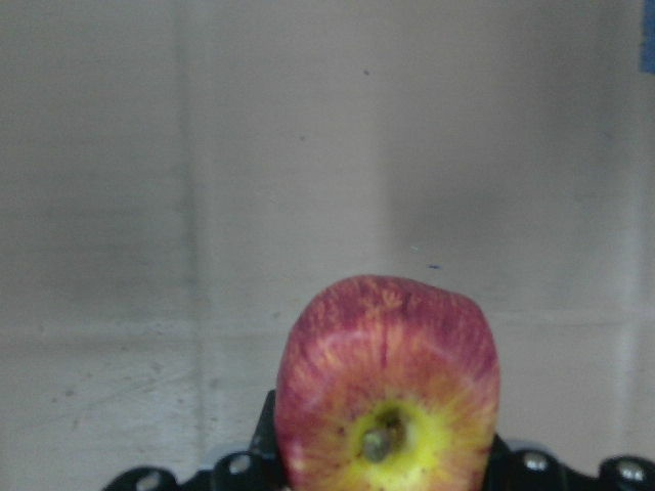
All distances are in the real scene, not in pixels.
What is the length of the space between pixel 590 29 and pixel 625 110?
0.154 ft

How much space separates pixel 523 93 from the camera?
0.250m

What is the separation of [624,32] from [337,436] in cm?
25.9

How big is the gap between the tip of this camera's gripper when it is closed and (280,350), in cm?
11.0

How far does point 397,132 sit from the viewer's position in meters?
0.251

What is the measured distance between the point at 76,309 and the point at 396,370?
214mm

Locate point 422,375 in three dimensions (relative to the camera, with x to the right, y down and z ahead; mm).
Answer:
(21, 30, 109)

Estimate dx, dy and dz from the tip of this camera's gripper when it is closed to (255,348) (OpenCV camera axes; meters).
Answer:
(-0.053, -0.002, 0.103)

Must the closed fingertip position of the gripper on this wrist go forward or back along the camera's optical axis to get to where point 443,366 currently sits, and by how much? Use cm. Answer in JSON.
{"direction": "back", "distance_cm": 5.1}

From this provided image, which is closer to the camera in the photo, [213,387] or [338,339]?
[338,339]

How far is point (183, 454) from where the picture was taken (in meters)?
0.269

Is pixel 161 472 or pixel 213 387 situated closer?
pixel 161 472

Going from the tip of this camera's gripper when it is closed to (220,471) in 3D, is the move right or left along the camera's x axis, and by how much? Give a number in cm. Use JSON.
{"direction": "left", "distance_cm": 3.7}

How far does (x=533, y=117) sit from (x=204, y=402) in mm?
238

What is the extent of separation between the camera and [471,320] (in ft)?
0.542

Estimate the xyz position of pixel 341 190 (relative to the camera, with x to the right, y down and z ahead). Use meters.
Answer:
(0.007, -0.030, 0.254)

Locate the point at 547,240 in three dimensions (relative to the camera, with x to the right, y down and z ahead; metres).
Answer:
(0.119, -0.003, 0.260)

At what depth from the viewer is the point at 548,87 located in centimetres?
25.0

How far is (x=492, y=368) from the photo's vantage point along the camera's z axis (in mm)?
116

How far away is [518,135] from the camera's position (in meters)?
0.253

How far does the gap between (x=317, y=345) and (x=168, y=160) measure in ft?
0.571

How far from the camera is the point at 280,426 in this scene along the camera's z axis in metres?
0.115

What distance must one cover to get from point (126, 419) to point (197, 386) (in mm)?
45

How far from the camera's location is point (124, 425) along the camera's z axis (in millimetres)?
266
